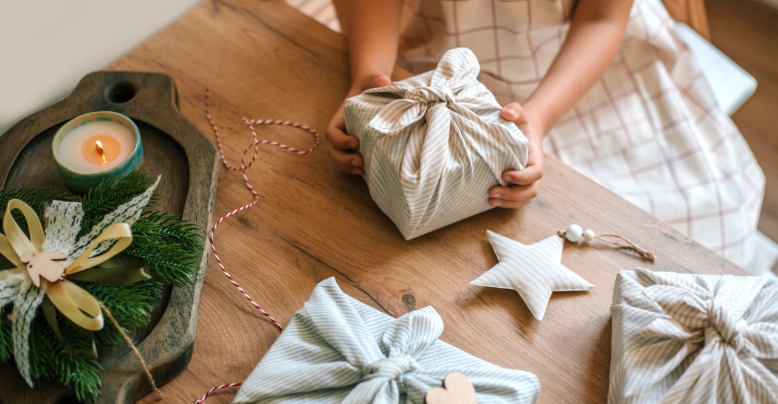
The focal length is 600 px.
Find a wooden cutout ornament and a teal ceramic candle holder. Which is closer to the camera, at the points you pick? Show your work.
Wooden cutout ornament: pixel (44, 266), depth ≈ 45.0 cm
Teal ceramic candle holder: pixel (100, 175), depth ≈ 52.6 cm
Depths: 45.0 < 52.6
Answer: wooden cutout ornament
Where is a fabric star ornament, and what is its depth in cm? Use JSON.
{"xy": [530, 270], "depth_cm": 53.4}
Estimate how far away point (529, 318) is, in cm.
52.6
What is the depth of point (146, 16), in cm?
69.3
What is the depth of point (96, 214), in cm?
49.3
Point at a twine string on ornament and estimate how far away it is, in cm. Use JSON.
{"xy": [611, 242], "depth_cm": 57.1}
